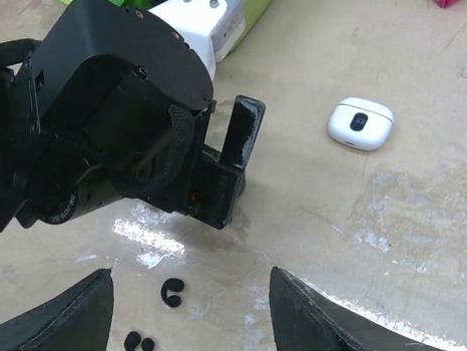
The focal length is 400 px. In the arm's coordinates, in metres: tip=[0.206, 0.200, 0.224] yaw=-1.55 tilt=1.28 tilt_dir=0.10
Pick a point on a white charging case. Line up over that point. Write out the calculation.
White charging case: at (360, 123)
Going straight down, the gripper lands at: (257, 341)
Offset right in the image ≈ 0.107 m
Offset up in the image ≈ 0.182 m
Image right, in the arm's axes = (cos(yaw), sin(yaw)) = (cos(-1.55), sin(-1.55)) = (0.021, -1.000)
Image up, in the arm's axes = (-sin(yaw), cos(yaw)) = (1.000, 0.021)
Move = offset right × image right + offset up × image up = 0.107 × (0.021, -1.000) + 0.182 × (1.000, 0.021) = (0.184, -0.103) m
Target = tip + move = (0.206, 0.200) + (0.184, -0.103) = (0.390, 0.097) m
Length of the move = √(0.184² + (-0.103)²) = 0.211 m
Lined up before the move (within 0.02 m)? 0.211 ≥ 0.02, so no
